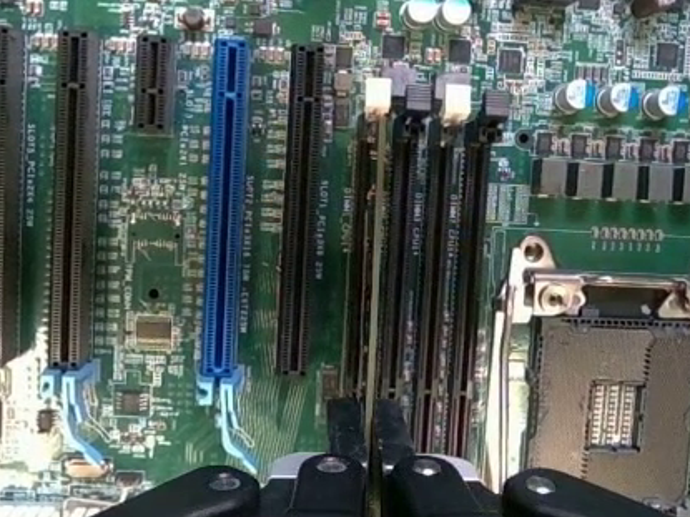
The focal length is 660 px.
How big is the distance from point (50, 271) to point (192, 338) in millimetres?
42

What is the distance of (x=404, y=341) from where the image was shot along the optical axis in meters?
0.188

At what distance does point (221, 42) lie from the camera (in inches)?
6.56

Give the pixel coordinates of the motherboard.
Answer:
(165, 258)

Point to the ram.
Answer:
[374, 310]

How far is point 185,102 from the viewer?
0.581 feet

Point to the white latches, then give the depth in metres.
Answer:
[379, 93], 0.167 metres

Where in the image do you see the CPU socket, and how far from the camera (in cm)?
[612,401], 19.8 cm

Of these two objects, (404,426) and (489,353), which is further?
(489,353)

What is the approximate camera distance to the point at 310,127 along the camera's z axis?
0.577 ft

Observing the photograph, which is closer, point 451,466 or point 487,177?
point 451,466

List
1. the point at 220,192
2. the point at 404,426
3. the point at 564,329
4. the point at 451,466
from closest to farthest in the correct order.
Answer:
the point at 451,466
the point at 404,426
the point at 220,192
the point at 564,329

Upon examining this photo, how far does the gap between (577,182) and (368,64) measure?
67 millimetres

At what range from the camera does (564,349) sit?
0.194 metres

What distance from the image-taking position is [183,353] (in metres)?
0.184

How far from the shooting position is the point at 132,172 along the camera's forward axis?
0.177m

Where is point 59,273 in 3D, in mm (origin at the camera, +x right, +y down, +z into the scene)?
(-76, 4, 170)

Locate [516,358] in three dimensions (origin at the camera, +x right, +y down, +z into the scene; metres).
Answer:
(0.050, 0.029, 0.194)

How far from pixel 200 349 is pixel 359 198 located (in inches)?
2.39

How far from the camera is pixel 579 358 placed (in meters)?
0.195

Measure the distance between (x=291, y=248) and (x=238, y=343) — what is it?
0.104 ft
